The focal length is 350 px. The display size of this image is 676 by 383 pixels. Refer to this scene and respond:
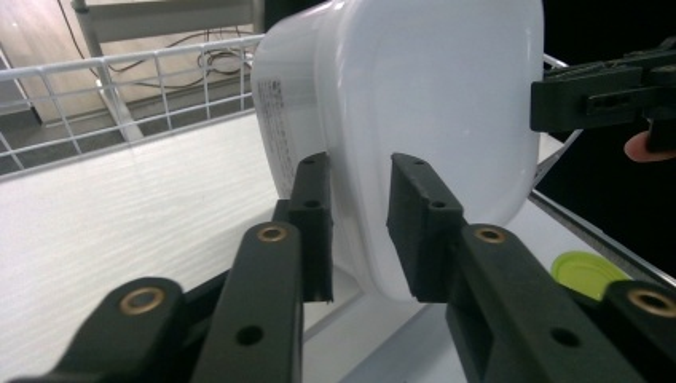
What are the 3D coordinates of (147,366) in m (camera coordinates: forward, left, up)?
(0.045, 0.025, -0.023)

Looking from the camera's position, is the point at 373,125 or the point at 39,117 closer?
the point at 373,125

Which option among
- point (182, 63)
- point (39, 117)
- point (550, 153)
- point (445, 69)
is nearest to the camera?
point (445, 69)

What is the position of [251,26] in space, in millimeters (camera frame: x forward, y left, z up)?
(1860, 470, 893)

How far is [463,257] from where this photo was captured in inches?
2.75

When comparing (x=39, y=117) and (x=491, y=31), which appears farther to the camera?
(x=39, y=117)

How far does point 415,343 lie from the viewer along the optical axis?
0.354 metres

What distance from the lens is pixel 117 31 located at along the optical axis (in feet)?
4.661

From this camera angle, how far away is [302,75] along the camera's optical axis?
0.419ft

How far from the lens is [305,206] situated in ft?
0.267

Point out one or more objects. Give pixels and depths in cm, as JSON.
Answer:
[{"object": "container", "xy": [431, 104], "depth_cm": 14.6}, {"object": "small green lid", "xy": [585, 272], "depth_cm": 42.8}]

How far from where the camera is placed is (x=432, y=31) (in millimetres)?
132

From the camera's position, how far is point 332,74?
0.362 ft

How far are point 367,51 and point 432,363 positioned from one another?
32.8 centimetres

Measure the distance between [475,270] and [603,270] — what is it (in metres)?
0.486

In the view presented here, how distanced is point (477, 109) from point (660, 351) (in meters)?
0.137

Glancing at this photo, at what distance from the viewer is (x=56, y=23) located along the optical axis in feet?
6.019
